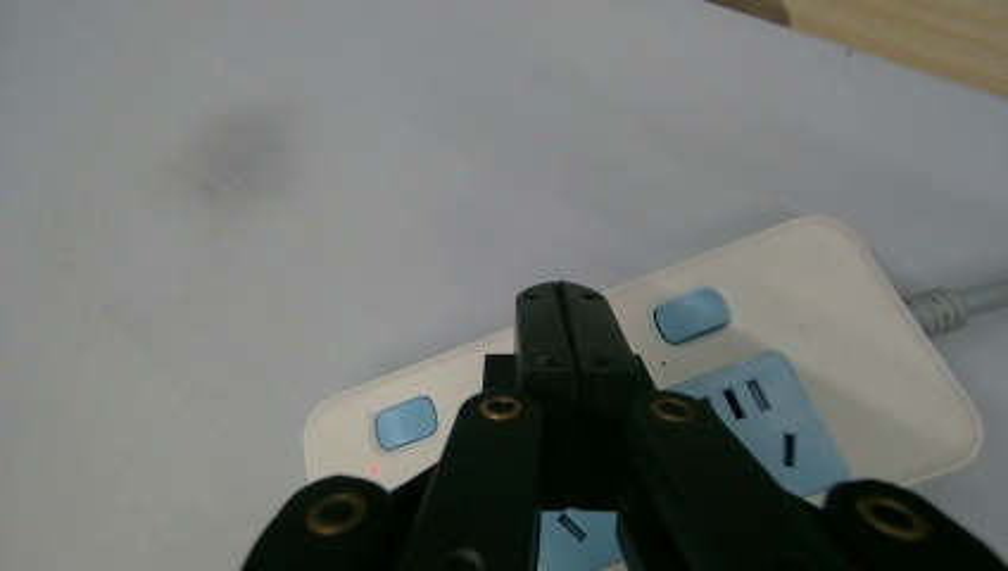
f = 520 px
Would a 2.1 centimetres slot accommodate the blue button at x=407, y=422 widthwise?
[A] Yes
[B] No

[A] Yes

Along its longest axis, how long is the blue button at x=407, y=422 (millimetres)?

19 millimetres

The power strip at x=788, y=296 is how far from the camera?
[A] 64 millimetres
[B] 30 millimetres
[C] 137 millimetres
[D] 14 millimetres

[C] 137 millimetres

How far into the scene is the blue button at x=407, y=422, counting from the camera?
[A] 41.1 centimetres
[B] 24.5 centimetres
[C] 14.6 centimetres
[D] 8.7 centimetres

[C] 14.6 centimetres

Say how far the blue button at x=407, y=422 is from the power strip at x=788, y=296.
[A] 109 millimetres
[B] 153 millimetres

[A] 109 millimetres

